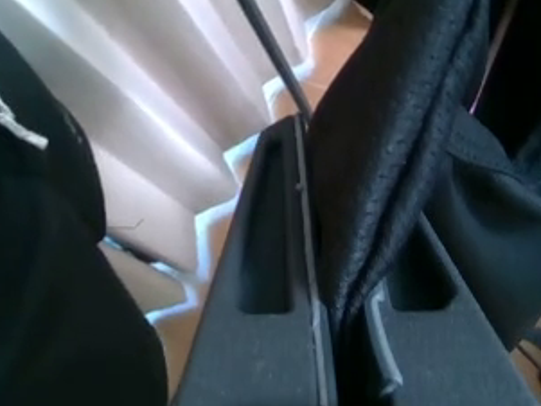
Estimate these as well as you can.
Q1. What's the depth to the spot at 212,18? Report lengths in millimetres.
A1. around 1033 mm

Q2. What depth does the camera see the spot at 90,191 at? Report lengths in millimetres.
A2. around 676 mm

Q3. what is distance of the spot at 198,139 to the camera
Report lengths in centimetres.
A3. around 112.0 cm

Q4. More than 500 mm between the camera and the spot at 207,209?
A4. yes

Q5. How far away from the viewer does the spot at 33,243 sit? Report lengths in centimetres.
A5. around 48.7 cm

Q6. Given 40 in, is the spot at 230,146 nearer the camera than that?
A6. no

